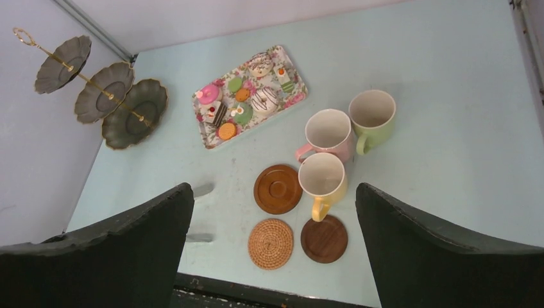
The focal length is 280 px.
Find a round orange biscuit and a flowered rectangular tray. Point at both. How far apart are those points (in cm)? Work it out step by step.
Round orange biscuit: at (227, 129), depth ≈ 70.5 cm
Flowered rectangular tray: at (259, 91), depth ≈ 69.2 cm
Gap across the image ≈ 12.6 cm
Depth gap = 70.5 - 69.2 = 1.3 cm
Straight-line distance = sqrt(gap across the image^2 + depth gap^2) = sqrt(12.6^2 + 1.3^2) = 12.7 cm
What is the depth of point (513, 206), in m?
0.449
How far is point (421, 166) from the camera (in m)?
0.522
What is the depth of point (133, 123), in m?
0.858
